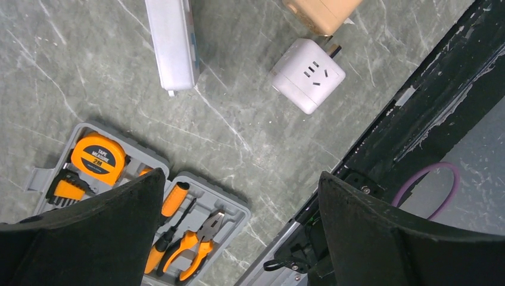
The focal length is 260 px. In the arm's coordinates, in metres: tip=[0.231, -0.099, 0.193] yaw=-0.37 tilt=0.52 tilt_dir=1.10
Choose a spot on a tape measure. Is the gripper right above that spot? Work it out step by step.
Tape measure: pixel (99, 155)
Going straight down, the gripper lands at: (239, 103)
Gap right in the picture: about -0.171 m
Gap up in the picture: about -0.057 m
Picture right, in the arm's axes = (cos(yaw), sin(yaw)) = (cos(-0.37), sin(-0.37)) = (0.932, -0.362)
Picture up, in the arm's axes = (-sin(yaw), cos(yaw)) = (0.362, 0.932)
Move = gap right * picture right + gap up * picture up = -0.171 * (0.932, -0.362) + (-0.057) * (0.362, 0.932) = (-0.180, 0.009) m
New position = tip + move = (0.231, -0.099) + (-0.180, 0.009) = (0.051, -0.090) m
Length of the move = sqrt((-0.180)^2 + 0.009^2) = 0.180 m
Lined up (within 0.02 m)? 0.180 >= 0.02, so no
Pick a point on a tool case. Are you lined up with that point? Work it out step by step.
Tool case: pixel (142, 160)
Going straight down, the gripper lands at: (239, 103)
Gap right in the picture: about -0.123 m
Gap up in the picture: about -0.068 m
Picture right, in the arm's axes = (cos(yaw), sin(yaw)) = (cos(-0.37), sin(-0.37)) = (0.932, -0.362)
Picture up, in the arm's axes = (-sin(yaw), cos(yaw)) = (0.362, 0.932)
Move = gap right * picture right + gap up * picture up = -0.123 * (0.932, -0.362) + (-0.068) * (0.362, 0.932) = (-0.139, -0.019) m
New position = tip + move = (0.231, -0.099) + (-0.139, -0.019) = (0.092, -0.118) m
Length of the move = sqrt((-0.139)^2 + (-0.019)^2) = 0.140 m
Lined up (within 0.02 m)? 0.140 >= 0.02, so no
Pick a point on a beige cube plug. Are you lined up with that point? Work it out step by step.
Beige cube plug: pixel (323, 14)
Going straight down, the gripper lands at: (239, 103)
Gap right in the picture: about 0.079 m
Gap up in the picture: about 0.096 m
Picture right, in the arm's axes = (cos(yaw), sin(yaw)) = (cos(-0.37), sin(-0.37)) = (0.932, -0.362)
Picture up, in the arm's axes = (-sin(yaw), cos(yaw)) = (0.362, 0.932)
Move = gap right * picture right + gap up * picture up = 0.079 * (0.932, -0.362) + 0.096 * (0.362, 0.932) = (0.108, 0.061) m
New position = tip + move = (0.231, -0.099) + (0.108, 0.061) = (0.339, -0.038) m
Length of the move = sqrt(0.108^2 + 0.061^2) = 0.124 m
Lined up (within 0.02 m)? 0.124 >= 0.02, so no
